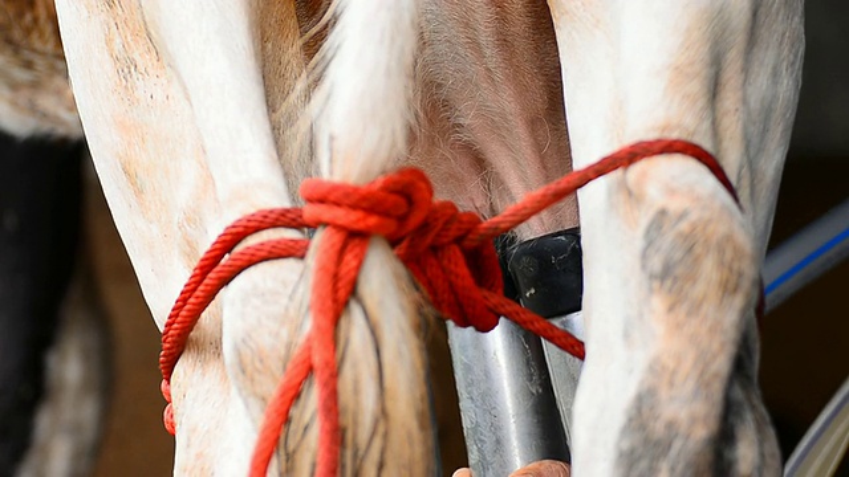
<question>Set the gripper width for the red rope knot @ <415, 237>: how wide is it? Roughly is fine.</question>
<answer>0.1 metres.</answer>
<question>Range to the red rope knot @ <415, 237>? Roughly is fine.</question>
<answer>1.3 metres.</answer>
